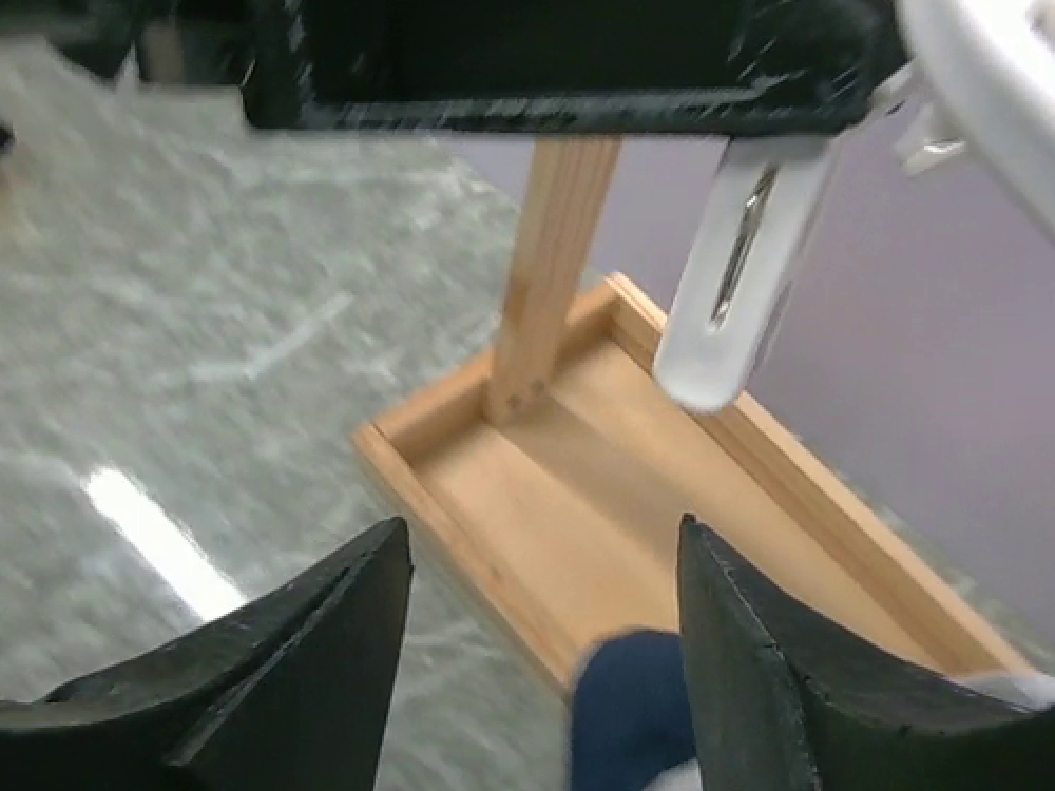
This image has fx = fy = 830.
Where along the depth axis is the white clip at x=771, y=182, counting from the camera? Answer in millimetres.

117 mm

Can I get the width of the white clip at x=771, y=182? Answer in millimetres.

16 mm

What would a ruler say the white clip at x=771, y=182 is, lengthwise? Answer in millimetres.

42 mm

